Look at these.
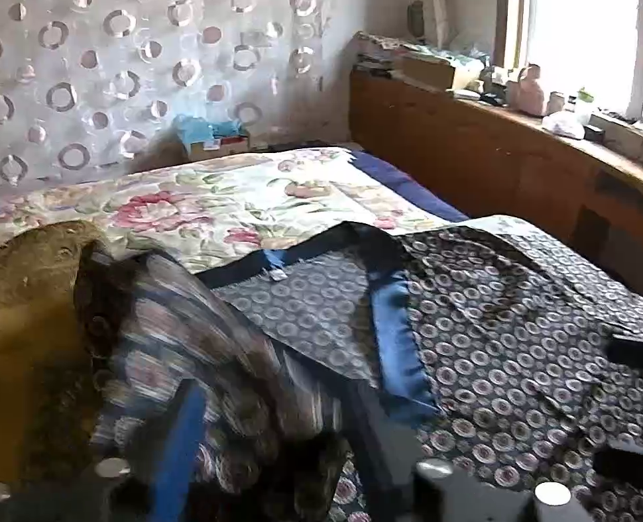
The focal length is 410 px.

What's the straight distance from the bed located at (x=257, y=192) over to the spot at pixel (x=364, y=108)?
1.20 meters
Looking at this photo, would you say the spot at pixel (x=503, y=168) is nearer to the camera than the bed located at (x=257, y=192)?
No
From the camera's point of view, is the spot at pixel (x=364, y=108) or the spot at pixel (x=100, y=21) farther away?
The spot at pixel (x=364, y=108)
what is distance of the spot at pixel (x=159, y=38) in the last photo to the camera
1.59 meters
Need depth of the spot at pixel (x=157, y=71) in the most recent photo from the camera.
1.66 meters
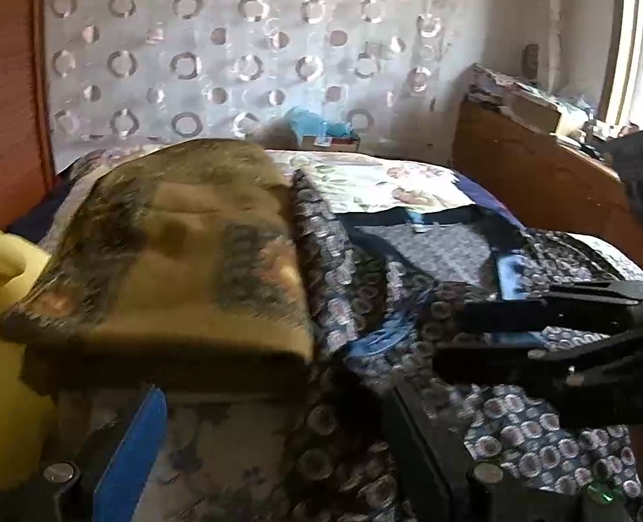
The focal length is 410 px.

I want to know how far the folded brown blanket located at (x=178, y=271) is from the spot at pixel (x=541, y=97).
1.99 meters
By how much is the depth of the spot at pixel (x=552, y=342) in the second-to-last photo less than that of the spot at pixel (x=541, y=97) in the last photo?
1.32 meters
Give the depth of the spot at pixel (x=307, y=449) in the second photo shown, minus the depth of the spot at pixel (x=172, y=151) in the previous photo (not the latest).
-1.70 meters
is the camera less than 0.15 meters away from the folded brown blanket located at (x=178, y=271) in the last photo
No
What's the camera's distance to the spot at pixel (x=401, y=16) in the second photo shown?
1.83 meters
